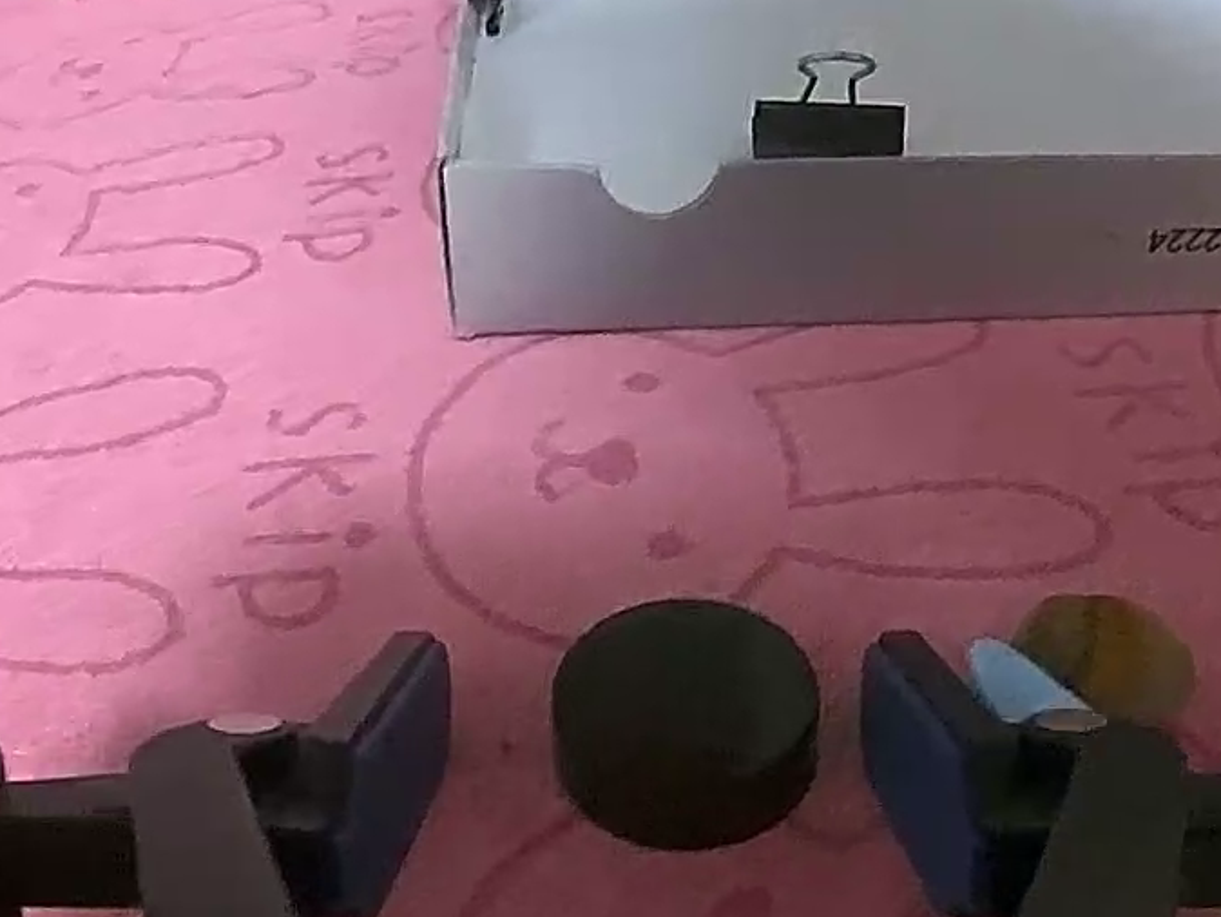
Operator: Which one is closer to the lens, the pink cloth or the grey box located at <1100, 57>, in this image?
Robot: pink cloth
Operator: Ignore everything else; how wide is the black disc located at <687, 711>, in inches? Number only.
Robot: 1.2
